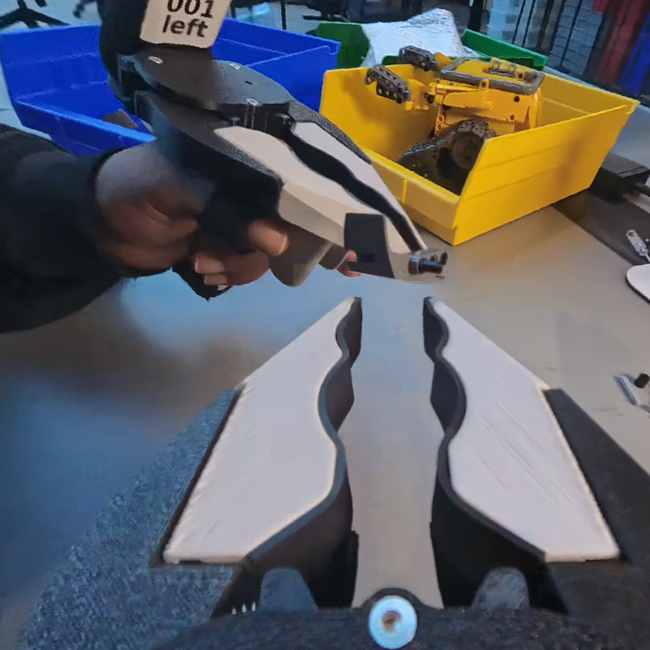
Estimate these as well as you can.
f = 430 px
**How far is the surface at (421,150) from me, looking through this camera? (Unit: cm) Digits only.**
43.3

**Identify whichever of the surface at (404,589) and the surface at (589,90) lies farther from the camera.**
surface at (589,90)

**how far the surface at (140,440) from the surface at (415,361)
(Unit: cm) Digits only.**
16.7

**From the camera's viewpoint, is the surface at (415,361) closer in than the surface at (140,440)? (Y/N)**
N

**Pick the farther one: the surface at (103,133) or the surface at (89,334).**
surface at (103,133)

**Estimate the true distance between the surface at (421,150) and the surface at (404,589). (Unit: cm) Digits only.**
39.3

**Can you estimate how far the surface at (103,133) is from the surface at (589,90)? (Unit: cm) Digits only.**
52.4

